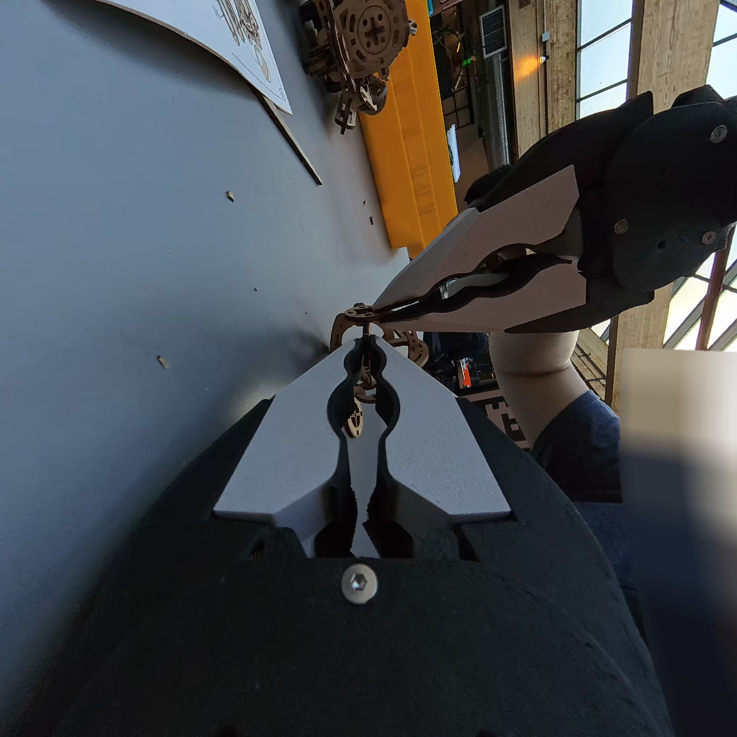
the point at (643, 313) depth beyond the point at (416, 193): 354.8 centimeters
the point at (374, 418) depth beyond the point at (37, 477): 20.0 centimeters
the point at (348, 174) depth beyond the point at (282, 641): 26.2 centimeters
the point at (64, 492) range from camera: 6.0 centimeters
point-to-point distance the point at (37, 477)–the point at (282, 641): 5.4 centimeters
measured distance the point at (374, 418) to the point at (348, 174): 23.9 centimeters
